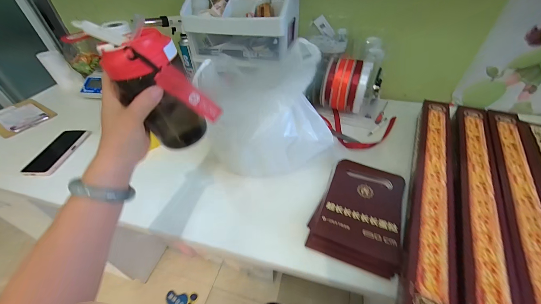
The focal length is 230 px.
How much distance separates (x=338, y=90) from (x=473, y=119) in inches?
13.10

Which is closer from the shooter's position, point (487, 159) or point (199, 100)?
point (199, 100)

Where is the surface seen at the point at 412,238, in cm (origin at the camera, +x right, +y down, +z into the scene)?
(22.6, 13.7, 36.6)

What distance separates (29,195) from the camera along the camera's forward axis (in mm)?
826

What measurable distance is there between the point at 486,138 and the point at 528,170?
0.330 feet

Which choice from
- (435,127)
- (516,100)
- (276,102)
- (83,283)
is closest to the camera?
(83,283)

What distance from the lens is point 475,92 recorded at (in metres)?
0.682

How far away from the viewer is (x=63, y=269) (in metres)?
0.271

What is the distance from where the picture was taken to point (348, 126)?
654 millimetres

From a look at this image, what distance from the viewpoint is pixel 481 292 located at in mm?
303

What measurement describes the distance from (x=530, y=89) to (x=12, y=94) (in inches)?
108.54

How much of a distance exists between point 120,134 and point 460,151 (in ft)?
2.055

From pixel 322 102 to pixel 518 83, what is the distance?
54.4cm

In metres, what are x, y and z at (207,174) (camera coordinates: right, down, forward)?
(-0.154, 0.056, 0.562)

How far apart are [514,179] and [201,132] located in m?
0.575

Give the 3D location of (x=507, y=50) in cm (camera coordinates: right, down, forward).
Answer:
(60.9, -26.1, 59.2)

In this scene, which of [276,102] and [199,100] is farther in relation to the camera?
[276,102]

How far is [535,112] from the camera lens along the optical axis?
0.655 metres

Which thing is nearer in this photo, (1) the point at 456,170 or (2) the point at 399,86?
(1) the point at 456,170

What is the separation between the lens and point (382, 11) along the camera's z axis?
66.2 centimetres

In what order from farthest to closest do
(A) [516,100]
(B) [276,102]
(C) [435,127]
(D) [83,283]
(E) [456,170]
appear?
(A) [516,100], (C) [435,127], (E) [456,170], (B) [276,102], (D) [83,283]

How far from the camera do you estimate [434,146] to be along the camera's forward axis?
0.503m

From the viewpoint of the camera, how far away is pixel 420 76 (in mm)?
722
